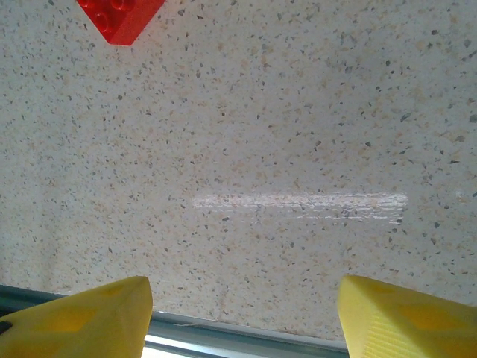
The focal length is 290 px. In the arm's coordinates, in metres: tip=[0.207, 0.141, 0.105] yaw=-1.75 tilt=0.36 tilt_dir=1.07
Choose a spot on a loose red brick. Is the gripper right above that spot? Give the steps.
Loose red brick: at (120, 15)
Where the gripper would land: (296, 188)
Offset right in the picture ≈ -0.096 m
Offset up in the picture ≈ 0.096 m
Picture right, in the arm's axes = (cos(yaw), sin(yaw)) = (cos(-1.75), sin(-1.75)) = (-0.178, -0.984)
Picture up, in the arm's axes = (-sin(yaw), cos(yaw)) = (0.984, -0.178)
Move = offset right × picture right + offset up × picture up = -0.096 × (-0.178, -0.984) + 0.096 × (0.984, -0.178) = (0.112, 0.077) m
New position = tip + move = (0.207, 0.141) + (0.112, 0.077) = (0.319, 0.218) m
Length of the move = √(0.112² + 0.077²) = 0.136 m
Lined up (within 0.02 m)? 0.136 ≥ 0.02, so no
